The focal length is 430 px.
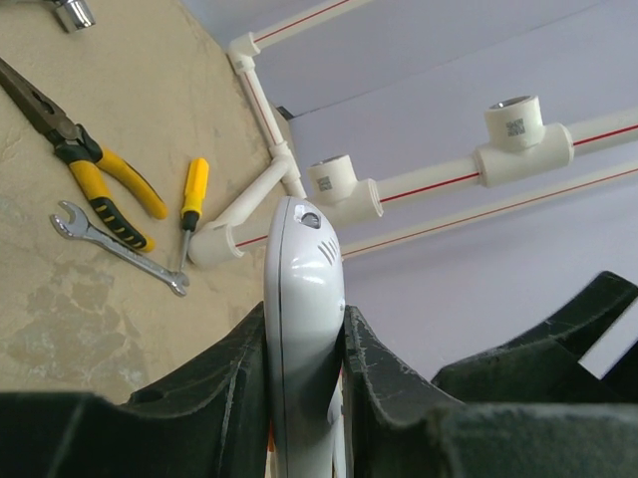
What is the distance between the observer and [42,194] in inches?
10.75

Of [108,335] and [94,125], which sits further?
[94,125]

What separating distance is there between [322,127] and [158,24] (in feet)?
1.64

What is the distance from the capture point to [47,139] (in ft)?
0.95

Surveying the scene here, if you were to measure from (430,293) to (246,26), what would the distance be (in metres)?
0.56

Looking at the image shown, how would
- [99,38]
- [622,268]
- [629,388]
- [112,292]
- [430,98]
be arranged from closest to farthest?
1. [629,388]
2. [112,292]
3. [99,38]
4. [622,268]
5. [430,98]

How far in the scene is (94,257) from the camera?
297 millimetres

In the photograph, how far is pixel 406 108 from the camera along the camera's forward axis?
895 millimetres

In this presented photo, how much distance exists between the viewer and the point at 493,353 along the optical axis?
20.2 cm

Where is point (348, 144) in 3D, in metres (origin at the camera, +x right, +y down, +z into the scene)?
(0.064, -0.203, 0.923)

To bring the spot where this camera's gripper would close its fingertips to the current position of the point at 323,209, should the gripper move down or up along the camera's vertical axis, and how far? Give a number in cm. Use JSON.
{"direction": "up", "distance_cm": 5.0}

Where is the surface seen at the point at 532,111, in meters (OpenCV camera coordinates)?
(0.152, -0.091, 0.297)

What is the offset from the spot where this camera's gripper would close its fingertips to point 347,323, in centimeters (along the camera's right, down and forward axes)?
(1.1, -0.1, -2.6)

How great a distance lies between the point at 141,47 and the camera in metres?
0.44

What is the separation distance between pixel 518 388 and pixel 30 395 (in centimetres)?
22.3

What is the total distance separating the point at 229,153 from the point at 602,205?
641 mm

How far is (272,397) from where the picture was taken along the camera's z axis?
0.12m

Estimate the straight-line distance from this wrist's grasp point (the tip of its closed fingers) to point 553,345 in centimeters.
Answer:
13.5

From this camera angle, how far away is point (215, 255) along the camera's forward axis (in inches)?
15.55

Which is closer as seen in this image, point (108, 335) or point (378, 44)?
point (108, 335)

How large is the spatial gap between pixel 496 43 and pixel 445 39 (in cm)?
13.2

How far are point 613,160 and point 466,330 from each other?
0.39m

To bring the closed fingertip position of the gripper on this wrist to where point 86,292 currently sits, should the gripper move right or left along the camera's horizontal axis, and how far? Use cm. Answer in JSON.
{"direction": "left", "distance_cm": 14.9}

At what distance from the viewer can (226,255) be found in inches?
15.50

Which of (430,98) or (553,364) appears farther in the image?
(430,98)

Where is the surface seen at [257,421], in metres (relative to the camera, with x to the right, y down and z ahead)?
(-0.014, 0.043, 0.101)

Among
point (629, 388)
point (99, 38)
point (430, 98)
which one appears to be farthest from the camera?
point (430, 98)
